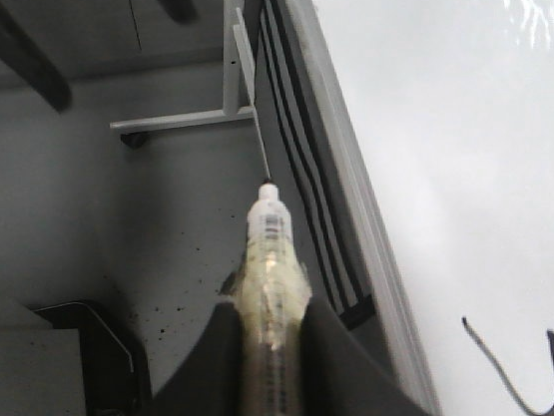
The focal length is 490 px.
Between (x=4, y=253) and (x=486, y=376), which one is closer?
(x=486, y=376)

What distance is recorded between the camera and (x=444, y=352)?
25.6 centimetres

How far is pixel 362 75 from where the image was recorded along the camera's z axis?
32.0cm

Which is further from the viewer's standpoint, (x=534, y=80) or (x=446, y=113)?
(x=446, y=113)

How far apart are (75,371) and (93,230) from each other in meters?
0.37

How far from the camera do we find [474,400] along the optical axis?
0.24m

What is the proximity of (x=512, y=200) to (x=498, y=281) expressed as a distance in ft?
0.13

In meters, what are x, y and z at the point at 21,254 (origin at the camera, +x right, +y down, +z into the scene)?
(-0.566, 0.104, 1.087)

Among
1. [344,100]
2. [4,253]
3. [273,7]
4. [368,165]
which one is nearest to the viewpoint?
[368,165]

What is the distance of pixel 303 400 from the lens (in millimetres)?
95

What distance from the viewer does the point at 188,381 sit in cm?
8.0

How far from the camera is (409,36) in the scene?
29.8 cm

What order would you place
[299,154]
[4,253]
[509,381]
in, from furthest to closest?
[4,253] → [299,154] → [509,381]

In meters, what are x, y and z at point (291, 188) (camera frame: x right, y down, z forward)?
(0.018, -0.023, 0.571)

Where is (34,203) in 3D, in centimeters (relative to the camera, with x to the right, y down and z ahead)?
(-56.2, -1.2, 113.7)

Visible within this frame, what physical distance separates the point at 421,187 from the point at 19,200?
1.09 m

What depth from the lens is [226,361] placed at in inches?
3.39

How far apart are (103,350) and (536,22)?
89.5 cm

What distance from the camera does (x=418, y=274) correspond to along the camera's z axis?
0.27m

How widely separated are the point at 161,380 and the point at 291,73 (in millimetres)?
783

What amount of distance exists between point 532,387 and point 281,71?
384 millimetres

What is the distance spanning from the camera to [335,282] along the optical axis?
0.47 m

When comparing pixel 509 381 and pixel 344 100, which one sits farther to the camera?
pixel 344 100
